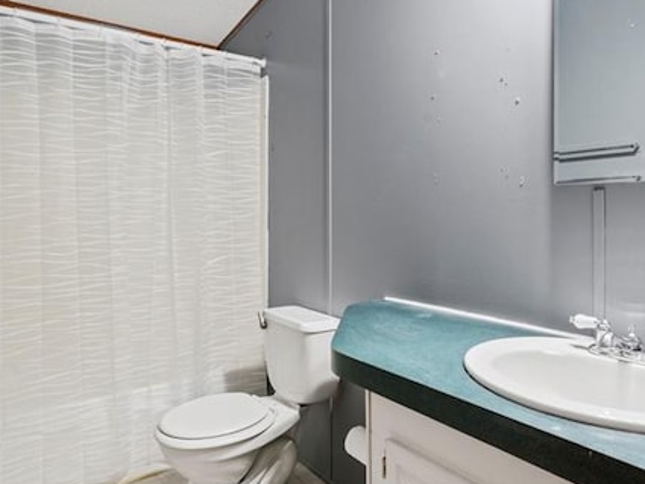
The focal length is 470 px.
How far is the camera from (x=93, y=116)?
2.18 m

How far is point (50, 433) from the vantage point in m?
2.15

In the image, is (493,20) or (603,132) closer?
(603,132)

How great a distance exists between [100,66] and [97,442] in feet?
5.49

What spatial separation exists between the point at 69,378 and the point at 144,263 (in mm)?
568

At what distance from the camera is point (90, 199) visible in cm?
218

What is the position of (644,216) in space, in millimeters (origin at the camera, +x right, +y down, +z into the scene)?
(730, -58, 980)

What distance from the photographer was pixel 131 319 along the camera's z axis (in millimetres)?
2274

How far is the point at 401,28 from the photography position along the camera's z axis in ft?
5.34

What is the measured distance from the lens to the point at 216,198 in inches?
96.9

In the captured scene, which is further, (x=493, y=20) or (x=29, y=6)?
(x=29, y=6)

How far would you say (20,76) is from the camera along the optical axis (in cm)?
204

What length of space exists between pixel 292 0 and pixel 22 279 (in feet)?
5.66

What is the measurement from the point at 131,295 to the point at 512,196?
1769 millimetres

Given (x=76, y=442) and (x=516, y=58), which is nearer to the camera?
(x=516, y=58)

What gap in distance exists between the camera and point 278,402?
6.68 feet

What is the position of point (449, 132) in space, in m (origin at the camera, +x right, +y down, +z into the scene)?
(0.41, -0.35, 1.45)

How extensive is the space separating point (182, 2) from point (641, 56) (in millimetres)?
2159

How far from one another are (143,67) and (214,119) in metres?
0.39

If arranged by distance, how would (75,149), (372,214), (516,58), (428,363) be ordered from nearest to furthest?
(428,363)
(516,58)
(372,214)
(75,149)

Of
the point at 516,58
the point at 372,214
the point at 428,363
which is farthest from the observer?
the point at 372,214

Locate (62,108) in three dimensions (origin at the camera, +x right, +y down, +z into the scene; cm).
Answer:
(-110, -58, 211)

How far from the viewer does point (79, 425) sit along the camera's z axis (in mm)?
2199
